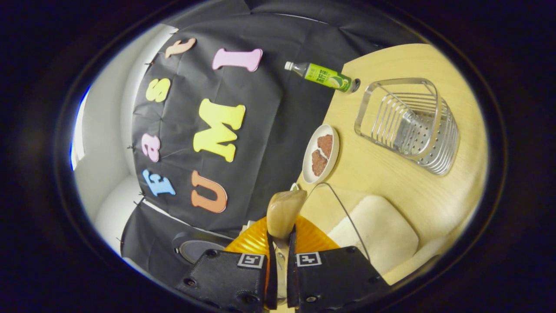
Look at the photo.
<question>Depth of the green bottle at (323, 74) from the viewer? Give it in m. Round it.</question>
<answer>That's 0.31 m.</answer>
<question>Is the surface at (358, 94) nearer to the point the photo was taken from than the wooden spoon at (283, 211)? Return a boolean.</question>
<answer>False</answer>
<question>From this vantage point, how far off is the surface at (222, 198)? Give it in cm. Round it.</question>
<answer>Somewhere near 87 cm.</answer>
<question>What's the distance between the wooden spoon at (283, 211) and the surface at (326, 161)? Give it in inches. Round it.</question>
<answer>It's about 14 in.</answer>
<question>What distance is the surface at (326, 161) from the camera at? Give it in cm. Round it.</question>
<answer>About 41 cm from the camera.</answer>
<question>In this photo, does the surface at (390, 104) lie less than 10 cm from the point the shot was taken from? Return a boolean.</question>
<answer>False</answer>
